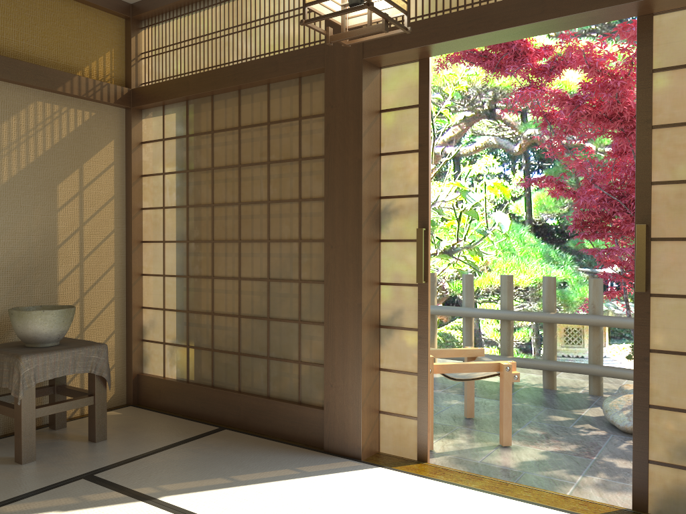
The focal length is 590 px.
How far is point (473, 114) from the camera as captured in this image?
29.7 ft

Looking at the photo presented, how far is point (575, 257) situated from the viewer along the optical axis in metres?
8.60

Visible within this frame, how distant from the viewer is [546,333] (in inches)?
215

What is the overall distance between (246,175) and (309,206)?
57 cm

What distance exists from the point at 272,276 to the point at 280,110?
3.44 feet

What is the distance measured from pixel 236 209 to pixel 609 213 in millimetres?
3553

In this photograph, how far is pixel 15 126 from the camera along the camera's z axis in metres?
3.80

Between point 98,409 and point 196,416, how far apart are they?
2.42ft

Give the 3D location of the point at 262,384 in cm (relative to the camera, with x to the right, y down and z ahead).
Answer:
(-52, 82, 384)

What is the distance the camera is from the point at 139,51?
447cm

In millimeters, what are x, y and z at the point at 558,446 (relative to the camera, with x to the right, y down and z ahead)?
(1403, 1233, 3870)

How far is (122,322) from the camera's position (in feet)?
14.7

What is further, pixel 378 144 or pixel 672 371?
pixel 378 144

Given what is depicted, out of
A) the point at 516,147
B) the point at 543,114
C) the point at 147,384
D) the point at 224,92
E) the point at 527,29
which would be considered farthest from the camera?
the point at 516,147

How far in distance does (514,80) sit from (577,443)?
636 centimetres

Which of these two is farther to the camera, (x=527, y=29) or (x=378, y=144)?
(x=378, y=144)

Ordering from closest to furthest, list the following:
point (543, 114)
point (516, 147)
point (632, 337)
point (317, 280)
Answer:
point (317, 280), point (543, 114), point (632, 337), point (516, 147)

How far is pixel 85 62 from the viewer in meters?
4.19

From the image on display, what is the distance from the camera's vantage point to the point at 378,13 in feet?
5.21

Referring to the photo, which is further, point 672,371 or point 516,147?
point 516,147

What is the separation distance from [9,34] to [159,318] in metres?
2.11

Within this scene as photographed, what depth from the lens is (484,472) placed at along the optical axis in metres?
3.40

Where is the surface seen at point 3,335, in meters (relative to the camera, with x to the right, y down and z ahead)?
(-2.14, 0.50, 3.75)
